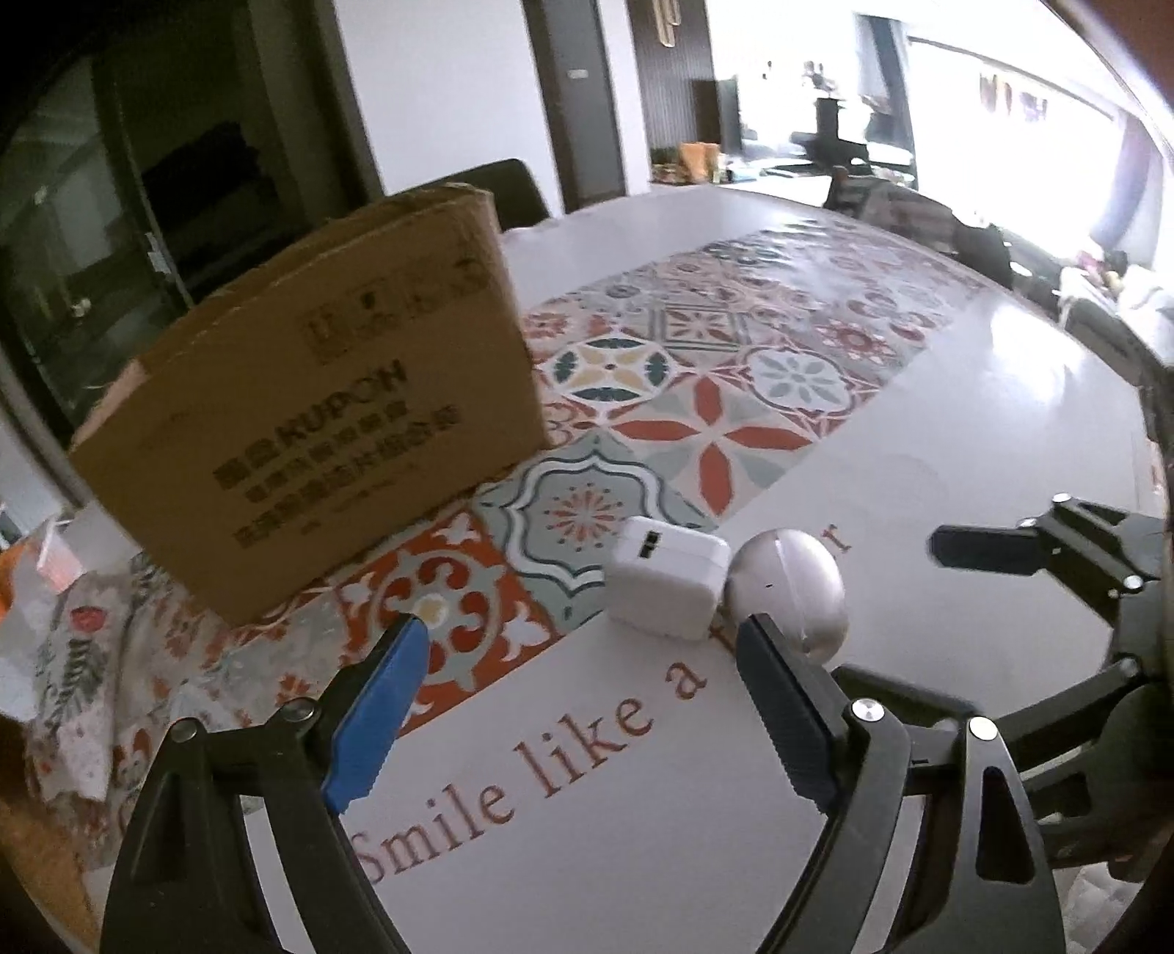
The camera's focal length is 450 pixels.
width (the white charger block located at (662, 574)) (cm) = 4
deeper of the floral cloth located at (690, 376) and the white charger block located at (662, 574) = floral cloth
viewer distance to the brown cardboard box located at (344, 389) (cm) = 17
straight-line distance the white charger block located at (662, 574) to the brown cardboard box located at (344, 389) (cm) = 15
